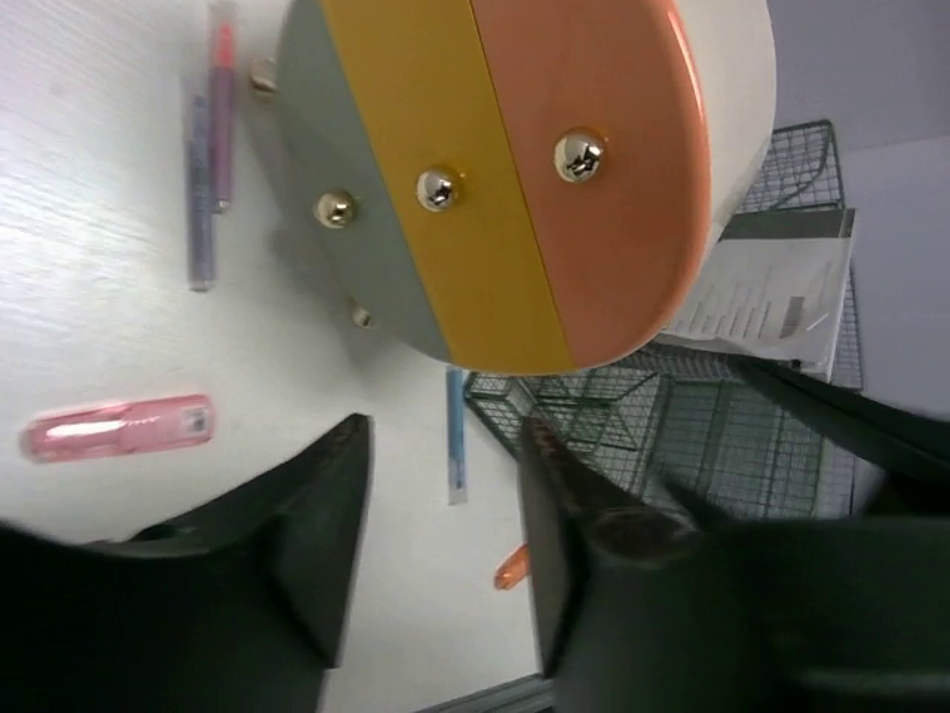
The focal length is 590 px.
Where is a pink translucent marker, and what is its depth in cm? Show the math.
Position in the image: (164, 424)
Edges: (116, 406), (122, 453)
Apparent span = √((122 - 116)² + (453 - 406)²) = 47 px
True span ≈ 2.4 cm
Distance from the camera = focal length · true span / apparent span = 590 · 2.4 / 47 = 30.1 cm
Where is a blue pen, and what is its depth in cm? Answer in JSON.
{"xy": [456, 493], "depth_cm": 49.9}
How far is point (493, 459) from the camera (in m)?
0.543
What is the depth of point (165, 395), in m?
0.314
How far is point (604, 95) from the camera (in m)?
0.225
